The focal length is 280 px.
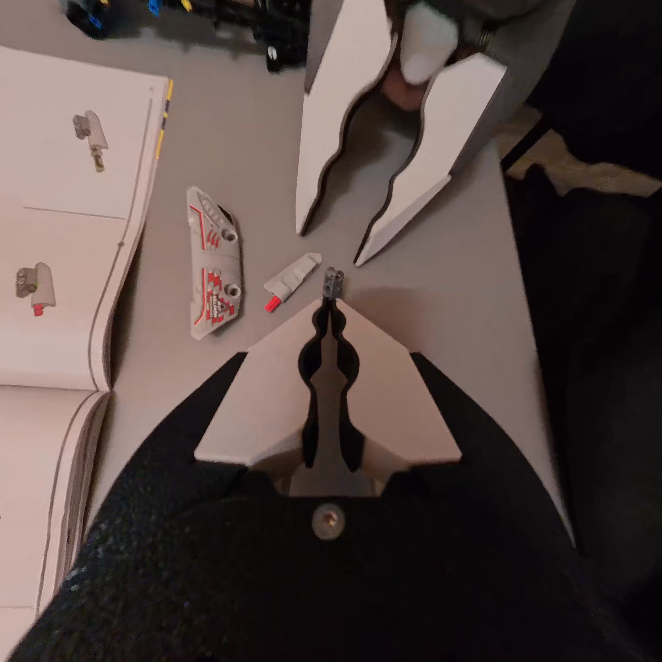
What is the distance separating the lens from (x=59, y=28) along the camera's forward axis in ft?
0.563

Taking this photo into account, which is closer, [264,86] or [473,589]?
[473,589]

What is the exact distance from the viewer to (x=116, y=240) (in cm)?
15.2

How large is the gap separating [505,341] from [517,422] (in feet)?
0.163

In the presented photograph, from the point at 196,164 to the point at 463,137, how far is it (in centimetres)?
15.0

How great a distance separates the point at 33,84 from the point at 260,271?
6.79 inches

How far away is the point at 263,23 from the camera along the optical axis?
0.543 ft

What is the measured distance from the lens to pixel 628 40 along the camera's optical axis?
0.166 m

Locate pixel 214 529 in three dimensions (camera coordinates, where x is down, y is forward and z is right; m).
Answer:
(0.035, 0.049, -0.020)

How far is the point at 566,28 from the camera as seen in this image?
174 mm

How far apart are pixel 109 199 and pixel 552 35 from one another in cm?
22.0

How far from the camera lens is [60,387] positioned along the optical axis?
13.9 cm

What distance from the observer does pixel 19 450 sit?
120mm

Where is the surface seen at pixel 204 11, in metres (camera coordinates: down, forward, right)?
(-0.186, 0.162, -0.074)

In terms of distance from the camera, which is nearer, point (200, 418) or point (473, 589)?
point (473, 589)

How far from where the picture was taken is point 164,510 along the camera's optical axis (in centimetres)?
5.5

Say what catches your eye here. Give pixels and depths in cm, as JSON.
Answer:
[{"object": "larger printed grey panel", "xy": [214, 263], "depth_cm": 14.8}, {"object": "open instruction booklet", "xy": [71, 222], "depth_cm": 15.1}, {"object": "small dark grey connector", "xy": [333, 283], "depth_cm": 15.5}, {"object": "grey table", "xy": [229, 143], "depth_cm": 17.5}]

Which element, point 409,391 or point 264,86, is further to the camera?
point 264,86
